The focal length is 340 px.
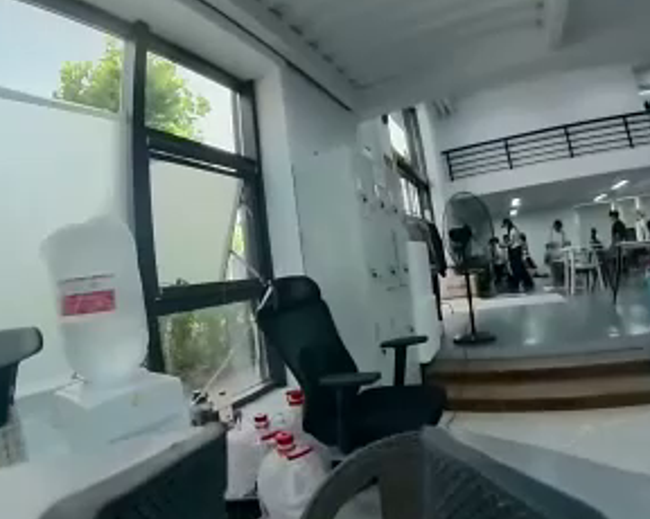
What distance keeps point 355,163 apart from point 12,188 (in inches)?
69.06

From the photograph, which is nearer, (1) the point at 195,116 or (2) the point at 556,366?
(1) the point at 195,116

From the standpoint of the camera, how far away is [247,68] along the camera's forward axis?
7.145ft

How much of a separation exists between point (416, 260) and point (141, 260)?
2.073 metres

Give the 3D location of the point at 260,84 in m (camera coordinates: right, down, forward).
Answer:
(-0.464, -1.277, 2.301)

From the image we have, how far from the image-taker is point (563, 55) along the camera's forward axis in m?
2.239

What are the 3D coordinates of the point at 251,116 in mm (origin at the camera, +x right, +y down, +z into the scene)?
(-524, -1033, 2313)

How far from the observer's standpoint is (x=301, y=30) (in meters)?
2.246

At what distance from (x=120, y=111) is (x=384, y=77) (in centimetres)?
242.7

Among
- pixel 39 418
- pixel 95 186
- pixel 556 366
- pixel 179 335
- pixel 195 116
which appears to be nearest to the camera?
pixel 39 418

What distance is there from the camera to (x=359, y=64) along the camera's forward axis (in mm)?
2772

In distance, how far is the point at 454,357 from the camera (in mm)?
2810

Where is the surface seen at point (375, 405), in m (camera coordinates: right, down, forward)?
(0.233, 0.663, 1.472)

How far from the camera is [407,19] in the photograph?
7.235 ft

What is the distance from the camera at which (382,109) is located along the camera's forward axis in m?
3.114

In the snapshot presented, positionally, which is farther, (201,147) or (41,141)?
(201,147)

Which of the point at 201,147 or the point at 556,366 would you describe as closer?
the point at 201,147

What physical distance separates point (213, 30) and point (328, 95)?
51.93 inches

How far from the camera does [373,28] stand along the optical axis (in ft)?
7.507

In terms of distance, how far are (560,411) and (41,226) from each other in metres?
3.043

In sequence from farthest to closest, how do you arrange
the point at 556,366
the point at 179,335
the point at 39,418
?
the point at 556,366
the point at 179,335
the point at 39,418

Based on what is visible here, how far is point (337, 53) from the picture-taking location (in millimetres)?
2573

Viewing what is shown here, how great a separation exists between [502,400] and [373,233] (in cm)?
146.6
